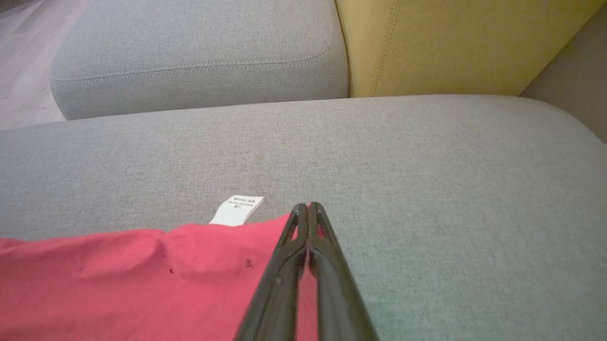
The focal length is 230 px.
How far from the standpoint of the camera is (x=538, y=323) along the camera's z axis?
0.17 metres

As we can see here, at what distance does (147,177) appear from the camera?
0.769 ft

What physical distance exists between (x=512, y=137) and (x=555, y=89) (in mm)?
163

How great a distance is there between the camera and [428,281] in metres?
0.18

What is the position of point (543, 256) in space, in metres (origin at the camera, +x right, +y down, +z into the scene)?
(0.205, 0.073, 0.193)

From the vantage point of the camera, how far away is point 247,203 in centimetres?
21.6

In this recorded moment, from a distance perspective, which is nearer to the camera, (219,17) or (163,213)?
(163,213)

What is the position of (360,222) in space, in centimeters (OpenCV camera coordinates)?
(5.0, 4.6, 20.6)

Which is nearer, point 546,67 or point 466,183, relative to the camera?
point 466,183

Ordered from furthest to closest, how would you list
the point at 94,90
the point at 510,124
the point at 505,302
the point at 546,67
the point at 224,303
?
the point at 94,90, the point at 546,67, the point at 510,124, the point at 505,302, the point at 224,303

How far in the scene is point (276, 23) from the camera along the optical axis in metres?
0.43

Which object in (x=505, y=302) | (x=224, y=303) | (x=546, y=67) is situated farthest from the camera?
(x=546, y=67)

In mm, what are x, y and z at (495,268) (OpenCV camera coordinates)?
(158, 80, 189)

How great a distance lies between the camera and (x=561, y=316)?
0.17 metres

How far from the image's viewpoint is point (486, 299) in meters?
0.18

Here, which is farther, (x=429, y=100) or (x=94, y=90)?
(x=94, y=90)

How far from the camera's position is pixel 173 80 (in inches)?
16.03

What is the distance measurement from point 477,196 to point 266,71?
1.176ft

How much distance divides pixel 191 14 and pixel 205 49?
0.322 ft

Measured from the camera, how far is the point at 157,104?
0.43 metres

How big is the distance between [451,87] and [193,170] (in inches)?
15.25

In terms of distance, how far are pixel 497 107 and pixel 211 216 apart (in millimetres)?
369

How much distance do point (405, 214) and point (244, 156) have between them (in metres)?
0.17
